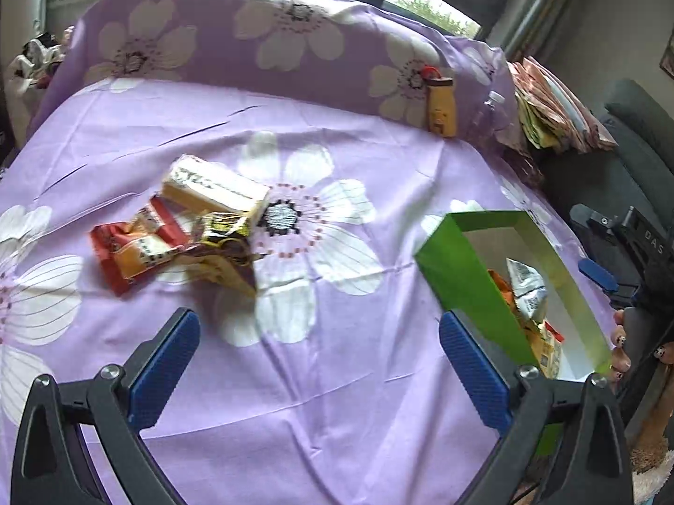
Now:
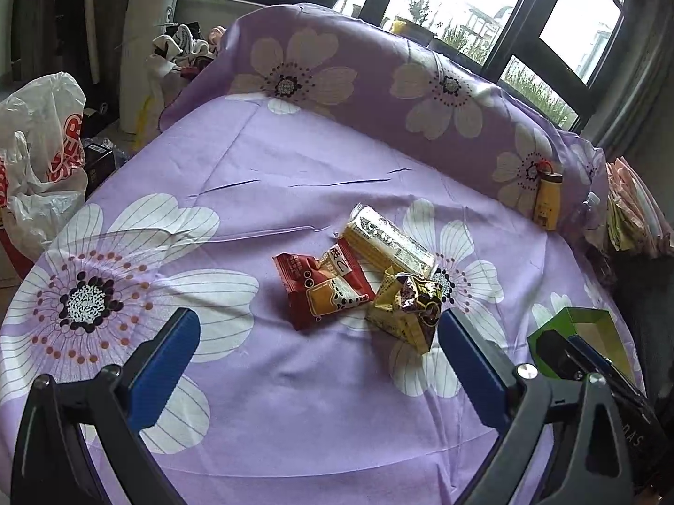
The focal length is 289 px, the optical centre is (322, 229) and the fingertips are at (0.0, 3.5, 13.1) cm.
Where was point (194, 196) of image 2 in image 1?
[36, 198]
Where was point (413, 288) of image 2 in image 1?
[206, 229]
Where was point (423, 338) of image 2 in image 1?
[243, 279]
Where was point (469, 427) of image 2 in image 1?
[332, 376]
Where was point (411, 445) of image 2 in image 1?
[252, 402]
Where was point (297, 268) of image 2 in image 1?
[105, 237]
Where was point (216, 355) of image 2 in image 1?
[56, 335]
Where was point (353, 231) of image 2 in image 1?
[168, 185]
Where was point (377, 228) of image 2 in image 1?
[195, 174]
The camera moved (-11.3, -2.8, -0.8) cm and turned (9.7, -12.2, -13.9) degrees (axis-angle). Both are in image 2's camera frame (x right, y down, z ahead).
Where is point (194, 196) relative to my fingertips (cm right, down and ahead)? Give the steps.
Match in image 1: (36, 198)
Lens distortion: too large to triangulate
Depth by eye ≈ 25.3 cm
Right of the camera ≈ -12.1 cm
Down from the camera ≈ -3.1 cm
From the fingertips = (right, down, depth) − fingertips = (-12.1, -3.1, 25.3) − (0.0, 3.5, 13.1) = (-12.1, -6.6, 12.2) cm
If I closed now, would that point be between the fingertips? no
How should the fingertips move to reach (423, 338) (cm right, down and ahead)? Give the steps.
Match in image 1: (243, 279)
Lens distortion: too large to triangulate
Depth by eye ≈ 22.1 cm
Right of the camera ≈ 8.6 cm
Down from the camera ≈ 9.2 cm
From the fingertips = (right, down, depth) − fingertips = (8.6, 9.2, 22.1) − (0.0, 3.5, 13.1) = (8.6, 5.7, 9.0) cm
If I closed now, would that point be between the fingertips? no
